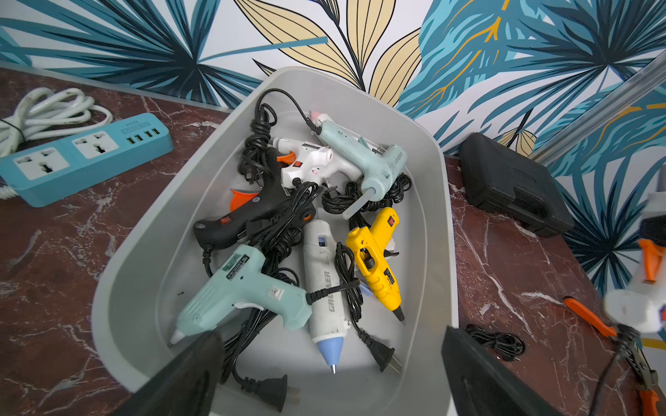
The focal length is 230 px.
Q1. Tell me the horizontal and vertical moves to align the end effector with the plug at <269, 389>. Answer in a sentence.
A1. The lateral and vertical move bringing the gripper in line with the plug at <269, 389> is 62 mm to the left and 162 mm down.

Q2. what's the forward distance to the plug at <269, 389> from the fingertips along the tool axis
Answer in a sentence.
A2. In the pointing direction, the distance still to close between the jaws and the plug at <269, 389> is 65 mm.

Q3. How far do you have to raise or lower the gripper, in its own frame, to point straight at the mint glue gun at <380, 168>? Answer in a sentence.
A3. For the arm to point straight at the mint glue gun at <380, 168>, its up/down shift in the gripper's own frame is 27 mm down.

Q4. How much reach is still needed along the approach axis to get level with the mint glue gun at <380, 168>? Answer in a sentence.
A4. The axial distance from the jaws to the mint glue gun at <380, 168> is 292 mm.

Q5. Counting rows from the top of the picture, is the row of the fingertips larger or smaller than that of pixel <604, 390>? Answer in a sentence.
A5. The row number is smaller for the fingertips.

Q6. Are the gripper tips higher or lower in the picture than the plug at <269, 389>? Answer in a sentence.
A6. The gripper tips are higher in the picture.

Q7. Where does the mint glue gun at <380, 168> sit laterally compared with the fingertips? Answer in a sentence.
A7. The off-center distance of the mint glue gun at <380, 168> from the gripper centerline is 76 mm to the right.

